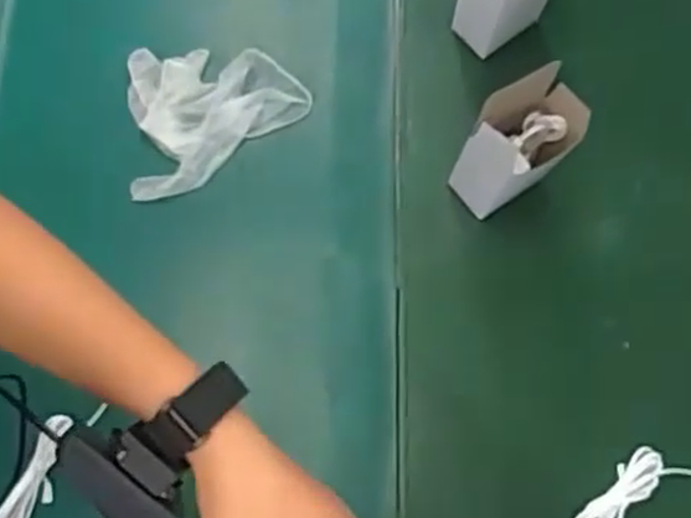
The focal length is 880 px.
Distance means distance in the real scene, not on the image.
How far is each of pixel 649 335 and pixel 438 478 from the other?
0.658ft

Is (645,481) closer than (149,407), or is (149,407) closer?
(149,407)

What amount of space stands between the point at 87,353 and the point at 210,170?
31.5cm

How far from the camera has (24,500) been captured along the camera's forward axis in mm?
606

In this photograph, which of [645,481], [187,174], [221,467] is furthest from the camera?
[187,174]

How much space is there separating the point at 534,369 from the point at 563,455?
0.230ft

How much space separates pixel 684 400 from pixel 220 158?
0.42 m

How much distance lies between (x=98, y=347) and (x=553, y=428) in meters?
0.41

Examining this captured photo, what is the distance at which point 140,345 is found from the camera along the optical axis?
16.76 inches

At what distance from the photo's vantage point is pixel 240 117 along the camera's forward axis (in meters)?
0.72

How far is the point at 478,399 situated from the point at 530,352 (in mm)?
57

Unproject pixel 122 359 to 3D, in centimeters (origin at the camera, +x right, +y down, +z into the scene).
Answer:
(-11.0, 5.0, 42.2)

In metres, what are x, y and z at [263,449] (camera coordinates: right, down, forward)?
(-0.041, 0.093, 0.423)

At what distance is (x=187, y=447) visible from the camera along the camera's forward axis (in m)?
0.41

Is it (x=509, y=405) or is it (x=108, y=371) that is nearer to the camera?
(x=108, y=371)

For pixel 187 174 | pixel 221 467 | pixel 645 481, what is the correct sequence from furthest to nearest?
pixel 187 174, pixel 645 481, pixel 221 467

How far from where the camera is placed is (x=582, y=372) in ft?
2.31

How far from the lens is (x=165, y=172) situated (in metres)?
0.71

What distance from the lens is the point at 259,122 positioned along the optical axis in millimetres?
725

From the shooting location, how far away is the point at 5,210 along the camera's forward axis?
426 mm

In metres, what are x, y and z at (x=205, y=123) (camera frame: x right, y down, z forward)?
(-0.117, -0.112, 0.720)

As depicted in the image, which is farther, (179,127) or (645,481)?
(179,127)

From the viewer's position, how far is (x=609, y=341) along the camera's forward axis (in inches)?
27.55
